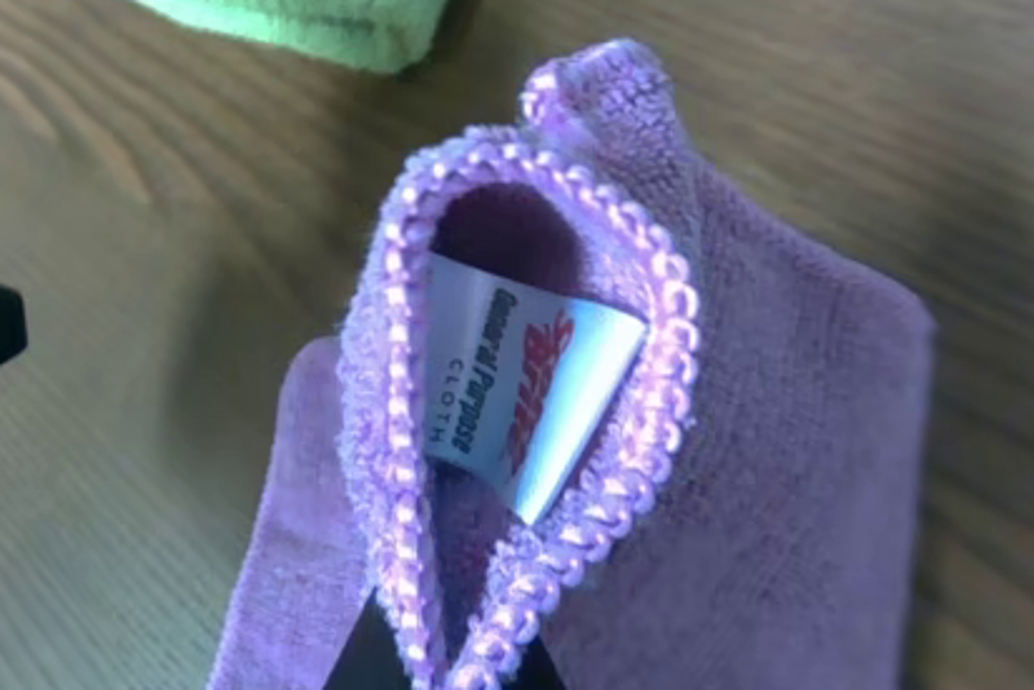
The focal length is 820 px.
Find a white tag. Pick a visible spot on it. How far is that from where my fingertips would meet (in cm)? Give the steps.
Where the fingertips would meet: pixel (425, 629), depth ~ 9.5 cm
White tag: pixel (530, 347), depth ~ 8.8 cm
Forward = object depth - fingertip depth = 8.8 - 9.5 = -0.7 cm
Right of the fingertips ~ 1.1 cm
Down from the fingertips ~ -3.3 cm
Total distance = sqrt(forward**2 + right**2 + down**2) = sqrt((-0.7)**2 + 1.1**2 + (-3.3)**2) = 3.5 cm
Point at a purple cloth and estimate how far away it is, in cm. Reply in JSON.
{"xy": [726, 633], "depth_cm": 18.0}
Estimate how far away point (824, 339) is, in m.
0.192
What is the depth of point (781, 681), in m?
0.176
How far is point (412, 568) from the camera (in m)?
0.075
